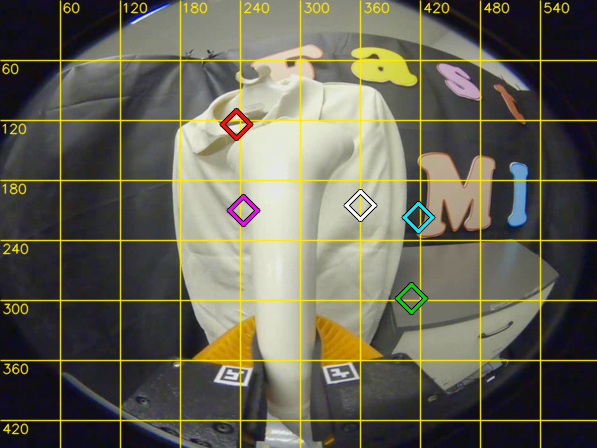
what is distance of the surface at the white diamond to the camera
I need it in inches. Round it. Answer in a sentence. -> The surface at the white diamond has a depth from the camera of 9 inches.
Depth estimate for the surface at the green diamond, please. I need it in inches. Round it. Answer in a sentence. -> The surface at the green diamond sits 12 inches from the camera.
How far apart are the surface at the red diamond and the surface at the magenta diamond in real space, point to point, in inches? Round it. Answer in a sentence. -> Going straight from the surface at the red diamond to the surface at the magenta diamond covers 6 inches.
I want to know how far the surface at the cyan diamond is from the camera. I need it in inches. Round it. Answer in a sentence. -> The estimated depth of the surface at the cyan diamond from the camera is 22 inches.
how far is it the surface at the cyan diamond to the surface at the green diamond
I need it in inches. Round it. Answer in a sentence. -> A straight line from the surface at the cyan diamond to the surface at the green diamond would be 14 inches long.
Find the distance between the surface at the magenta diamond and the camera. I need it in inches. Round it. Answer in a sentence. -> Relative to the camera, the surface at the magenta diamond sits at a depth of 11 inches.
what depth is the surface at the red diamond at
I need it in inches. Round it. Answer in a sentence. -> The surface at the red diamond sits 10 inches from the camera.
